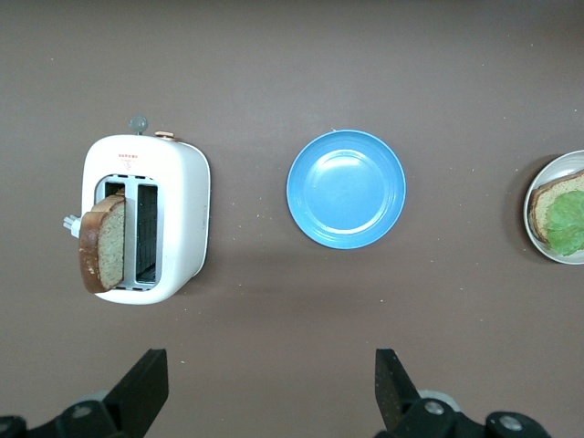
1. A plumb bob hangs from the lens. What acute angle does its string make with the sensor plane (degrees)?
83
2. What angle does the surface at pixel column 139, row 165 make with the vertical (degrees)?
86
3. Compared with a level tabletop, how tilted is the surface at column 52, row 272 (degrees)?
0
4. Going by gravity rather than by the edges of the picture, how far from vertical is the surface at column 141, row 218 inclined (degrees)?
1
